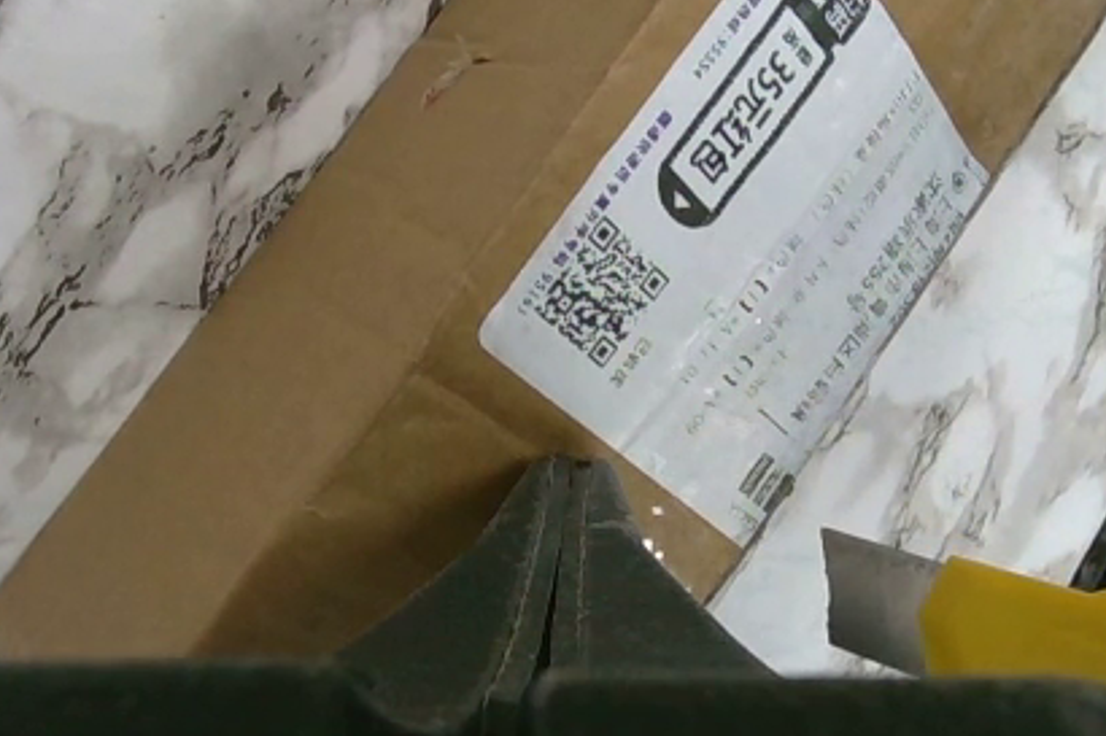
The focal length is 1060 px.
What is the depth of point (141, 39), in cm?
16.8
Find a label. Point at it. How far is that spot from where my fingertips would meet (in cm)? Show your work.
Where the fingertips would meet: pixel (569, 480), depth: about 14.9 cm
Label: pixel (756, 227), depth: about 15.4 cm
Ahead = object depth - fingertip depth = 15.4 - 14.9 = 0.5 cm
Right of the fingertips: about 2.7 cm
Down from the fingertips: about -3.6 cm
Total distance = sqrt(ahead^2 + right^2 + down^2) = sqrt(0.5^2 + 2.7^2 + (-3.6)^2) = 4.5 cm
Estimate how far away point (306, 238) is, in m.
0.173
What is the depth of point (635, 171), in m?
0.139
